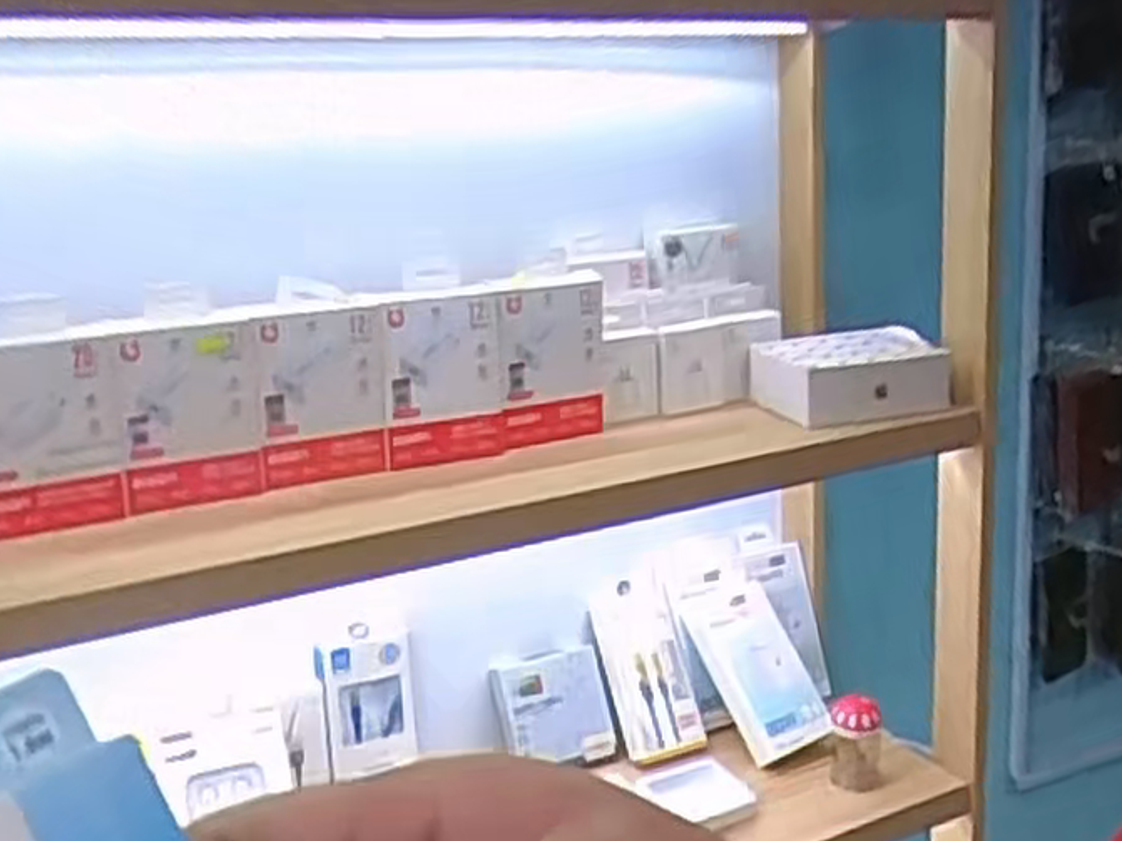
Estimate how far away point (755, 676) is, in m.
1.256
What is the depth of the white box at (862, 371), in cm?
112.4
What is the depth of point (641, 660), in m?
1.263
